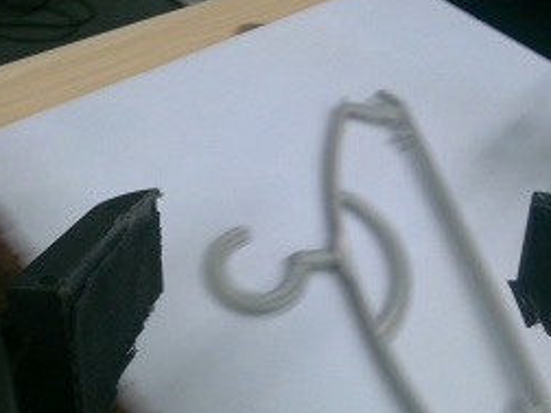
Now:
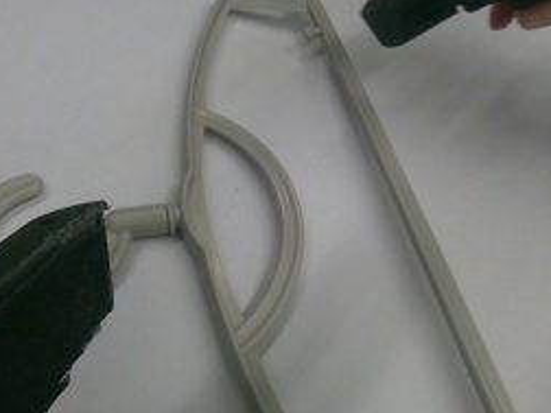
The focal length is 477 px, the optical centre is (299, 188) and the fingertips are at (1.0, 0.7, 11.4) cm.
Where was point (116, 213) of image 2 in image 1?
[301, 254]
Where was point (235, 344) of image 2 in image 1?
[375, 336]
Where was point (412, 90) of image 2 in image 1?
[475, 176]
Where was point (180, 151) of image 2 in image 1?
[328, 214]
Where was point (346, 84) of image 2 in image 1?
[431, 171]
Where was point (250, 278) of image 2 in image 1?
[379, 298]
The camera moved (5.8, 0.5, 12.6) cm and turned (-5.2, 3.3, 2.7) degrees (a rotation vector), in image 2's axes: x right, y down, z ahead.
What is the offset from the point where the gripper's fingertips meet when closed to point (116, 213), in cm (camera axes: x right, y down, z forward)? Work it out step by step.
In image 1: (301, 254)
Lens distortion: small
Corrected for the turn = (301, 254) rotated by (5.2, -3.3, -2.7) degrees = (276, 211)
Parallax in x = 276 - 116 = 160 px
Pixels from centre = 276 - 299 = -23 px
Depth = (focal length * move right - pixels from centre * move ahead) / parallax = (477 * 5.8 - (-23) * 12.6) / 160 = (2766.6 - (-289.8)) / 160 = 3056.4 / 160 = 19.1 cm
Right of the camera = (x - centre x) * depth / focal length = (116 - 299) * 19.1 / 477 = -7.3 cm
Down from the camera = (y - centre y) * depth / focal length = (213 - 188) * 19.1 / 477 = 1.0 cm
From the fingertips = (right, down, depth) - fingertips = (-7.3, 1.0, 19.1) - (1.0, 0.7, 11.4) = (-8.3, 0.3, 7.7) cm
If I closed now, would that point be between the fingertips? no
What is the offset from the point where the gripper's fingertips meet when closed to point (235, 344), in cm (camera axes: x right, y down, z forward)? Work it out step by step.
In image 1: (375, 336)
Lens distortion: small
Corrected for the turn = (375, 336) rotated by (5.2, -3.3, -2.7) degrees = (351, 286)
Parallax in x = 351 - 235 = 116 px
Pixels from centre = 351 - 299 = 52 px
Depth = (focal length * move right - pixels from centre * move ahead) / parallax = (477 * 5.8 - 52 * 12.6) / 116 = (2766.6 - 655.2) / 116 = 2111.4 / 116 = 18.2 cm
Right of the camera = (x - centre x) * depth / focal length = (235 - 299) * 18.2 / 477 = -2.4 cm
Down from the camera = (y - centre y) * depth / focal length = (344 - 188) * 18.2 / 477 = 6.0 cm
From the fingertips = (right, down, depth) - fingertips = (-2.4, 6.0, 18.2) - (1.0, 0.7, 11.4) = (-3.4, 5.3, 6.8) cm
If I closed now, would that point be between the fingertips? no
